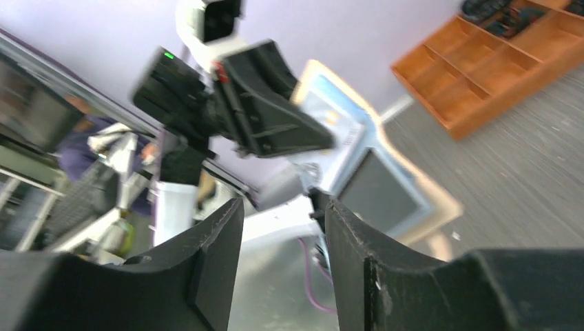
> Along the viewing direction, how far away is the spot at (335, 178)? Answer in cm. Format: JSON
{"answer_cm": 26.4}
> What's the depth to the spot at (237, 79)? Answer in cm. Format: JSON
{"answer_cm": 25.2}
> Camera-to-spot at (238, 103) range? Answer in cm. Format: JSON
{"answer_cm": 26.8}
